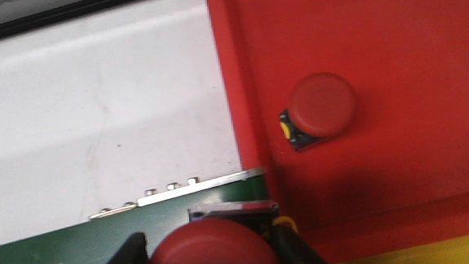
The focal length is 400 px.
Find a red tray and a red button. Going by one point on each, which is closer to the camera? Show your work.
Red tray: at (381, 188), depth ~ 28.1 cm
Red button: at (321, 106), depth ~ 21.9 cm
Comparison: 21.9 < 28.1
Closer: red button
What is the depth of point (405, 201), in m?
0.279
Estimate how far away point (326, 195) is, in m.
0.282
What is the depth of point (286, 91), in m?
0.299
